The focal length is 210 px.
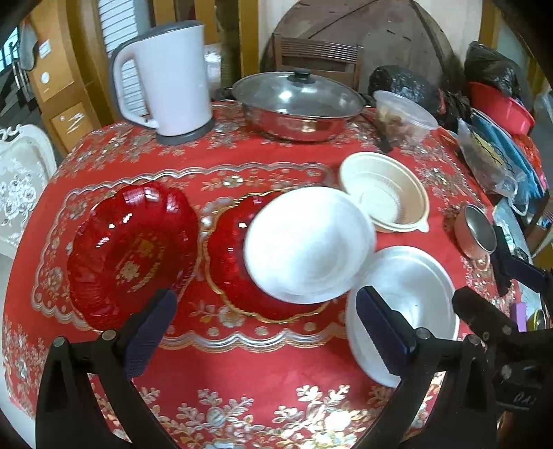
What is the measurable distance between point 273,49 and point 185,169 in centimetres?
68.5

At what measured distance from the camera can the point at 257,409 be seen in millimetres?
158

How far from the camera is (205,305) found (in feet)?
0.726

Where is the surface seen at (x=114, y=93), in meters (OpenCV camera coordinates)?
(-0.262, -0.231, 0.245)

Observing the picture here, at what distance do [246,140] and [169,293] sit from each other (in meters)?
0.353

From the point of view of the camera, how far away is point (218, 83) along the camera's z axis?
29.79 inches

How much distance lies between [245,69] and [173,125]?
64.2 centimetres

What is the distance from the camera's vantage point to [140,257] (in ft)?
0.818

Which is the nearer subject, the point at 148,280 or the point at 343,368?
the point at 343,368

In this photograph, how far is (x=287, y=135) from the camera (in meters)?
0.357

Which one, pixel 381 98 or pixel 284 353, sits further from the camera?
pixel 381 98

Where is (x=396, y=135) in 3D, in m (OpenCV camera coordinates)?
(0.291, -0.202, 0.378)

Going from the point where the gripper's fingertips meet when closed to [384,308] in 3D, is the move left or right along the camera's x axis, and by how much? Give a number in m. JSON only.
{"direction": "right", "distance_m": 0.055}

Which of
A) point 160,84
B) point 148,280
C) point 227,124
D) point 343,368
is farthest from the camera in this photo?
point 227,124

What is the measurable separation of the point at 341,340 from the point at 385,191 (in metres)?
0.247

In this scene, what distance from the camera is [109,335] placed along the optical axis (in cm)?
6.1

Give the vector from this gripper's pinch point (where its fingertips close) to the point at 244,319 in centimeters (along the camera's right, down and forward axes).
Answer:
(-2.3, 6.5, 8.3)

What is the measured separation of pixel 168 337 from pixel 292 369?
0.456 ft

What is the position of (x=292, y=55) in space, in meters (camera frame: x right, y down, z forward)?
(0.104, -0.683, 0.642)

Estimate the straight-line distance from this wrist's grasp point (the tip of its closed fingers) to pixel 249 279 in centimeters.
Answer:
10.8

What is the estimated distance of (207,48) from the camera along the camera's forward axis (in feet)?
2.060

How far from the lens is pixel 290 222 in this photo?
0.248 meters

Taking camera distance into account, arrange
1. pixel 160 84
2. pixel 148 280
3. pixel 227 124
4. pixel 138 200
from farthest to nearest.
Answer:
pixel 227 124 > pixel 160 84 > pixel 138 200 > pixel 148 280

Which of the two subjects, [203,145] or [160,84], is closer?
[160,84]

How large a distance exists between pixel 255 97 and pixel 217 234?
32.7 cm

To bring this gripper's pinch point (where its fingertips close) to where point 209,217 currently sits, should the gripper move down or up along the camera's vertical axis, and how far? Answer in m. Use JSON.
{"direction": "up", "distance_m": 0.048}

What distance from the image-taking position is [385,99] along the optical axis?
36.0 cm
